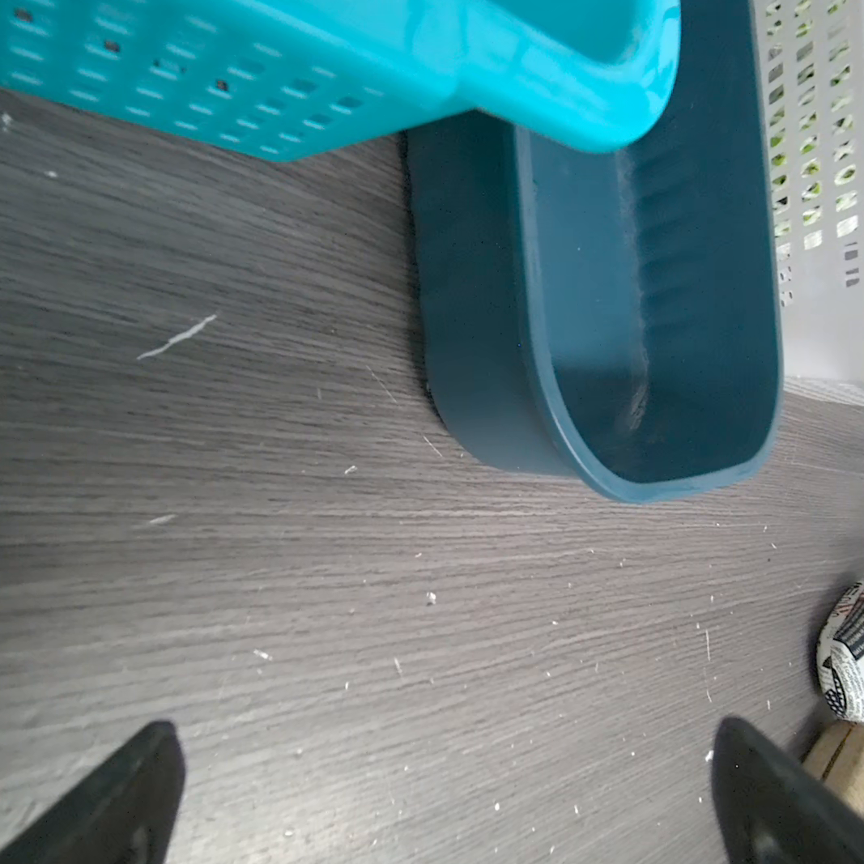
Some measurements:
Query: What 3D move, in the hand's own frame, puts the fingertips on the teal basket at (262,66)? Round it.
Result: 0.03 m left, then 0.10 m up, then 0.06 m forward.
